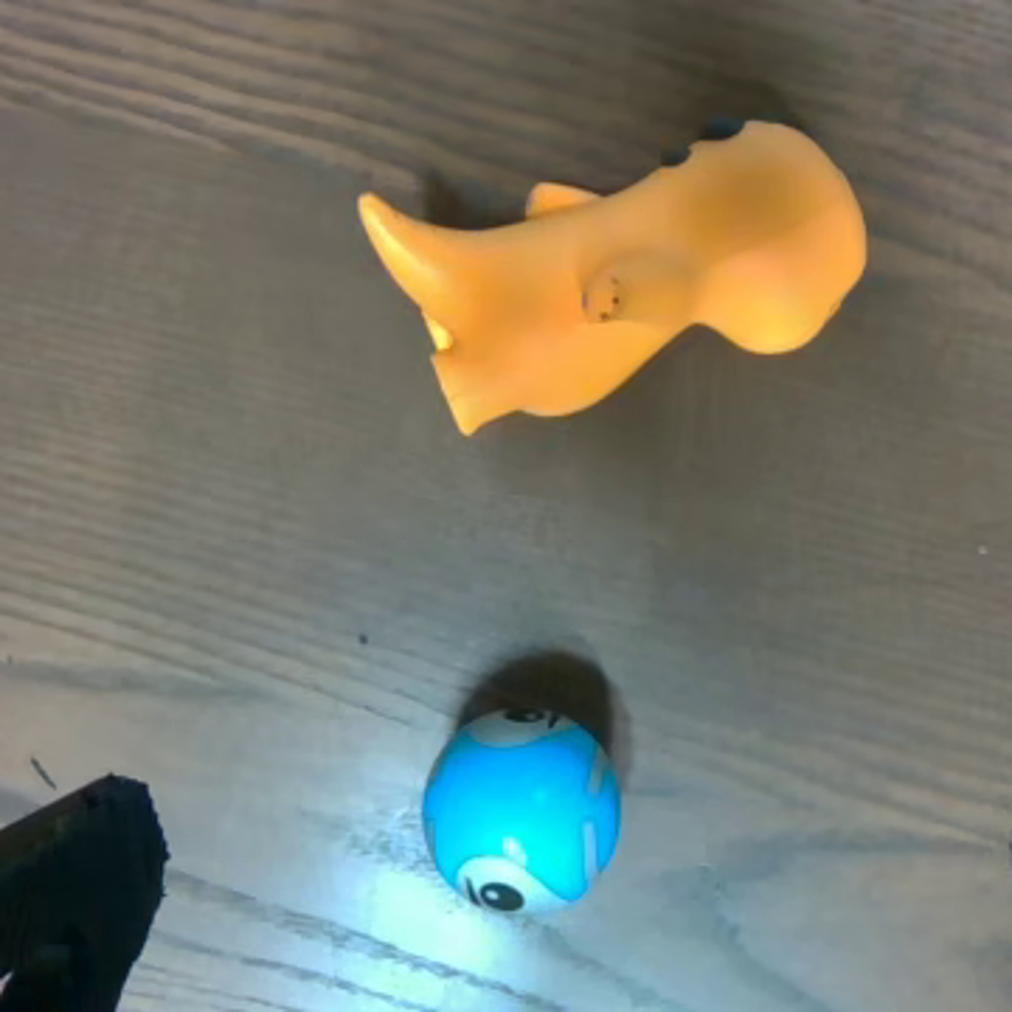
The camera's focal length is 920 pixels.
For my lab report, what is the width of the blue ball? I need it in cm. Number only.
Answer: 5.7
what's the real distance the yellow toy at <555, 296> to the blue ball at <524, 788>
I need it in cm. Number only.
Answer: 13.6
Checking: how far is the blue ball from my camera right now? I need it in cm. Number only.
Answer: 25.2
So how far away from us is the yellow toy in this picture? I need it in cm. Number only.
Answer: 25.4
